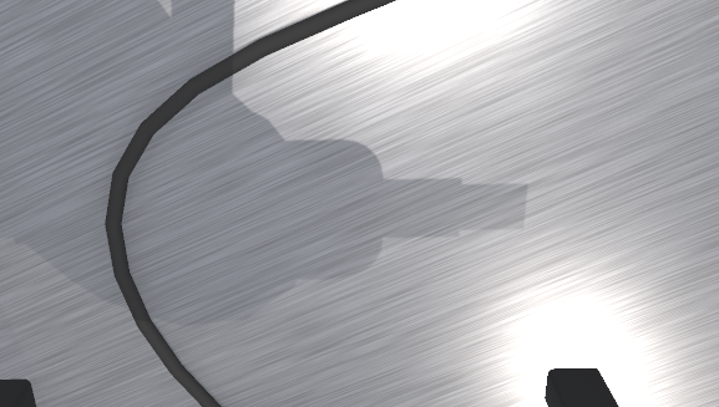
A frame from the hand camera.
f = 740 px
The spot at pixel (x=509, y=92) is at a depth of 209mm.
The spot at pixel (x=112, y=299) sits 231mm from the camera.
Between the spot at pixel (x=125, y=20) and the spot at pixel (x=348, y=372), the one more in the foreground is the spot at pixel (x=125, y=20).
The distance from the camera to the spot at pixel (x=216, y=204) is 219mm.
From the look of it, the spot at pixel (x=237, y=55) is 199mm from the camera.
The range from the camera to the spot at pixel (x=101, y=42) is 200mm.
The distance of the spot at pixel (x=237, y=55) from the spot at pixel (x=112, y=299) is about 89mm.
